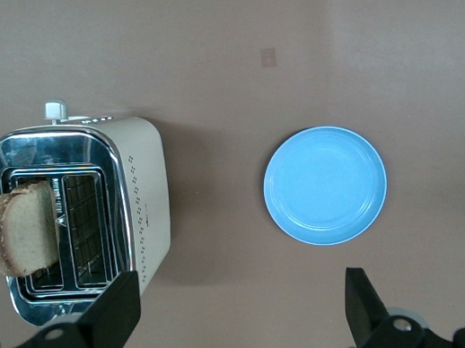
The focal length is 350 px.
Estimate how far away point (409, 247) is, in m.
0.601
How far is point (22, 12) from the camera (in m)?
0.531
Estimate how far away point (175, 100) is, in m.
0.556
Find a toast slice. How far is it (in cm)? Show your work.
Position in the image: (21, 230)
Edge pixels: (18, 187), (25, 275)
Apparent size = sqrt((25 - 18)^2 + (275 - 187)^2) = 88 px
Physical size: about 9.8 cm
Distance = focal length * physical size / apparent size = 350 * 9.8 / 88 = 39.0 cm
